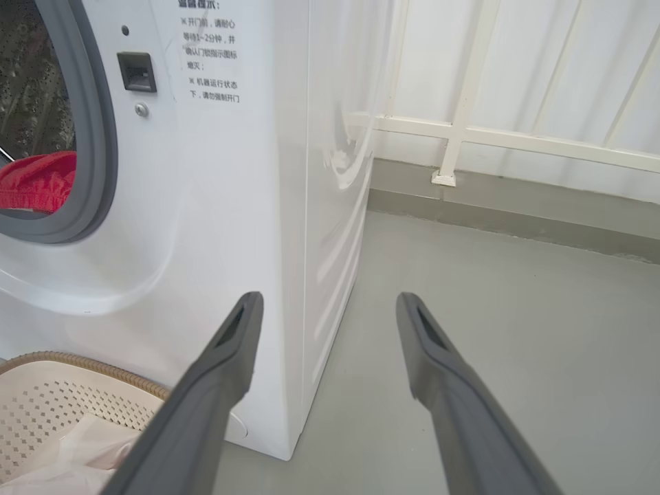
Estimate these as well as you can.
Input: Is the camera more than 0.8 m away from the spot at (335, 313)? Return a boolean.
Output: false
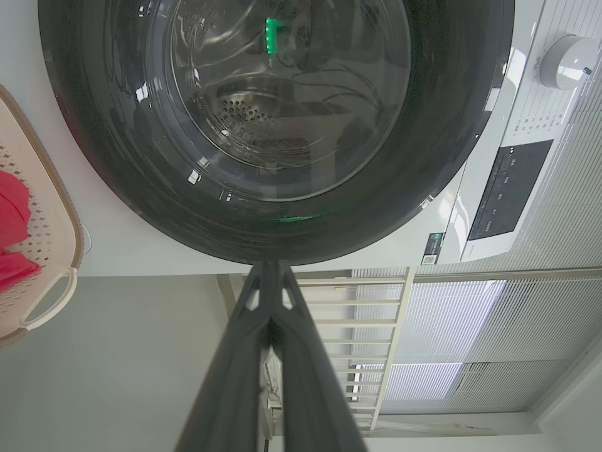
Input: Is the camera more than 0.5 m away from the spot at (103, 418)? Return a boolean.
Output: true
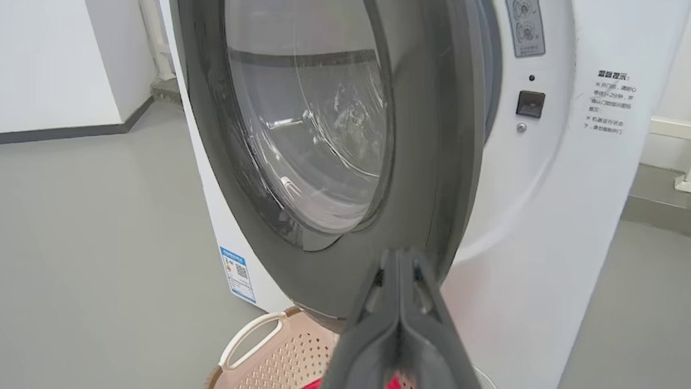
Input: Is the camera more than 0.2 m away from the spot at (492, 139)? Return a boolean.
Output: true
